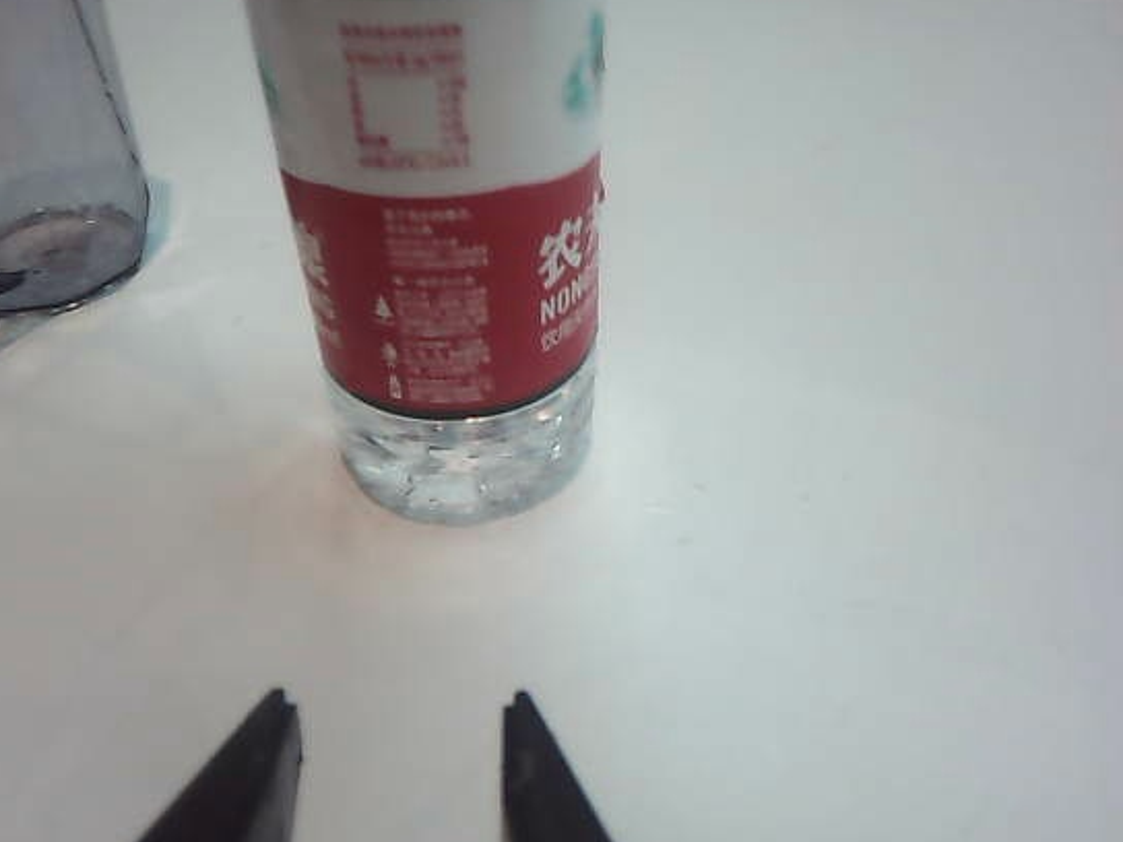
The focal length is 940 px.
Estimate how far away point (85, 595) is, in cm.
20.7
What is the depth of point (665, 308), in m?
0.28
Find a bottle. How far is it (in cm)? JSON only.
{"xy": [426, 3], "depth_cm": 13.9}
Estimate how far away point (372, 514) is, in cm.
22.1
